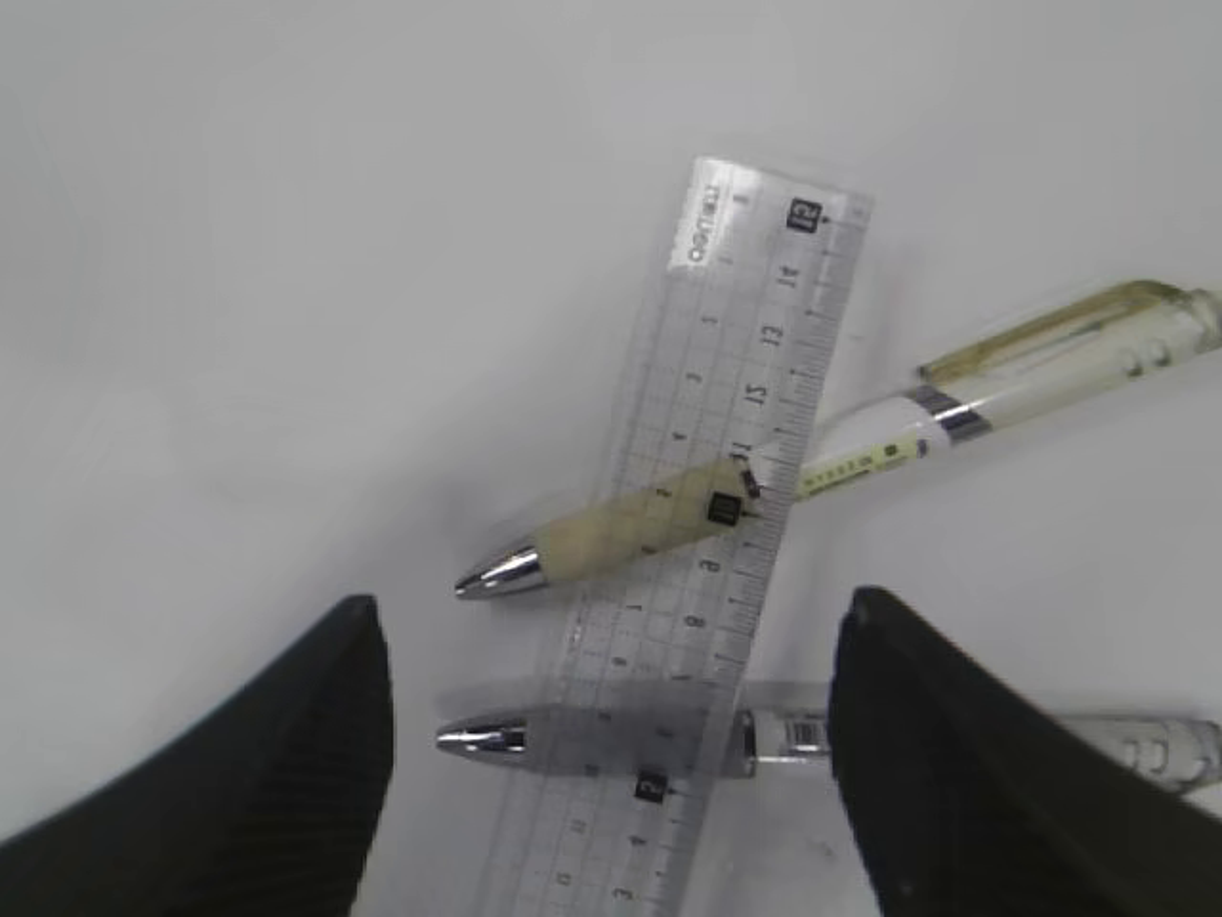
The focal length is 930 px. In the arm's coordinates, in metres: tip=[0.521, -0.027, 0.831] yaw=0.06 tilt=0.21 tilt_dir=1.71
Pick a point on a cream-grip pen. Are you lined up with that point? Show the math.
Cream-grip pen: pixel (1135, 329)
Going straight down, the gripper lands at: (605, 526)
Gap right in the picture: about 0.088 m
Gap up in the picture: about 0.032 m
Picture right, in the arm's axes = (cos(yaw), sin(yaw)) = (cos(0.06), sin(0.06)) = (0.998, 0.060)
Picture up, in the arm's axes = (-sin(yaw), cos(yaw)) = (-0.060, 0.998)
Move = gap right * picture right + gap up * picture up = 0.088 * (0.998, 0.060) + 0.032 * (-0.060, 0.998) = (0.086, 0.037) m
Target = tip + move = (0.521, -0.027) + (0.086, 0.037) = (0.607, 0.010) m
Length of the move = sqrt(0.086^2 + 0.037^2) = 0.094 m
Lined up (within 0.02 m)? 0.094 >= 0.02, so no
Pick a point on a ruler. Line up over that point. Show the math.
Ruler: pixel (736, 333)
Going straight down, the gripper lands at: (605, 526)
Gap right in the picture: about 0.021 m
Gap up in the picture: about 0.032 m
Picture right, in the arm's axes = (cos(yaw), sin(yaw)) = (cos(0.06), sin(0.06)) = (0.998, 0.060)
Picture up, in the arm's axes = (-sin(yaw), cos(yaw)) = (-0.060, 0.998)
Move = gap right * picture right + gap up * picture up = 0.021 * (0.998, 0.060) + 0.032 * (-0.060, 0.998) = (0.019, 0.033) m
Target = tip + move = (0.521, -0.027) + (0.019, 0.033) = (0.540, 0.006) m
Length of the move = sqrt(0.019^2 + 0.033^2) = 0.038 m
Already lined up (within 0.02 m)? 0.038 >= 0.02, so no
